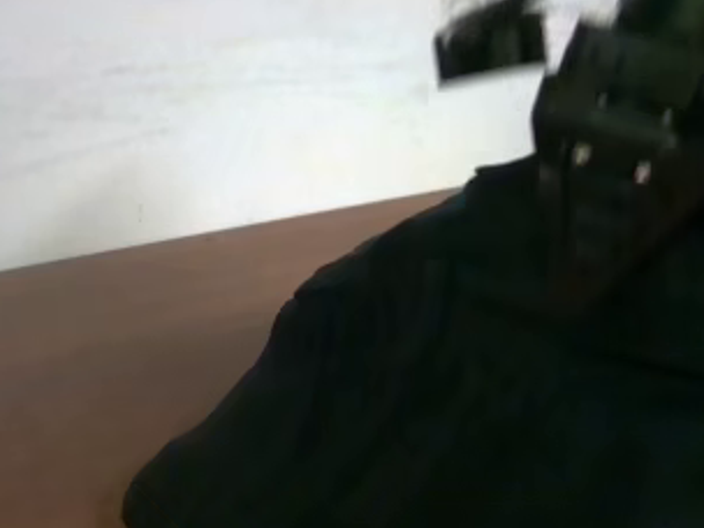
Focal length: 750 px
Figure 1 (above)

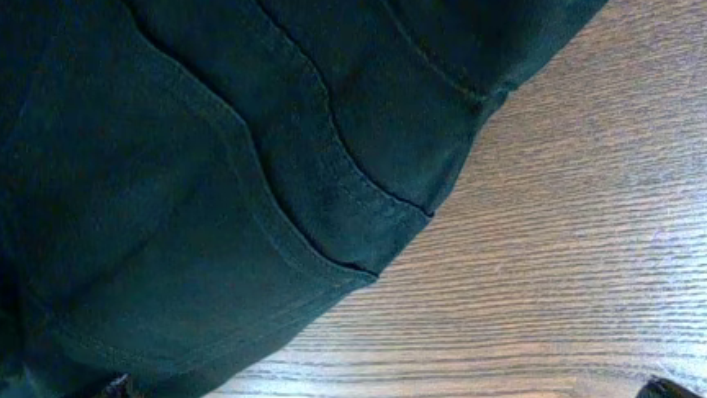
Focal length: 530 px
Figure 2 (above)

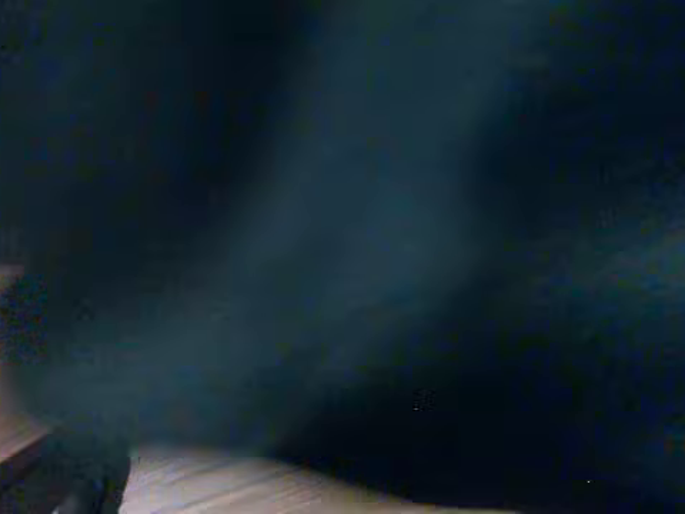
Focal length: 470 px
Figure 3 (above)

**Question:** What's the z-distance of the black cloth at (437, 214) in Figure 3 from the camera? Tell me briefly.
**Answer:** It's about 10.2 cm away.

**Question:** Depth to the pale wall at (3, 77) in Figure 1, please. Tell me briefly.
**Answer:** Approximately 53.1 cm.

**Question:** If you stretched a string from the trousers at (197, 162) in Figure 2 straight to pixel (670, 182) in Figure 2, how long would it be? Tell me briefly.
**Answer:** Best guess: 16.8 cm.

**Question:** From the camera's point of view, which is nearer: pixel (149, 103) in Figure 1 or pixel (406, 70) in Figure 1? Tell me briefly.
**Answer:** Pixel (149, 103) in Figure 1 is nearer the lens.

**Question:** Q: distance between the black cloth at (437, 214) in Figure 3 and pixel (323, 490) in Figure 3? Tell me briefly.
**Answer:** 6.6 cm or so.

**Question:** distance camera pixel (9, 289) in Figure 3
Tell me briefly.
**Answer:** Maybe 9.5 cm.

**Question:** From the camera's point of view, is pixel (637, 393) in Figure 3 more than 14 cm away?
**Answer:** No

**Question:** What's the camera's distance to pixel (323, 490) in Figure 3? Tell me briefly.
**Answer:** It's about 10.2 cm away.

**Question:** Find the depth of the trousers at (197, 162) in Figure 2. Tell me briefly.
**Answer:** Estimated at 20.5 cm.

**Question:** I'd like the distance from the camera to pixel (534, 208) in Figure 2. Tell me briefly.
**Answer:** 18.9 cm.

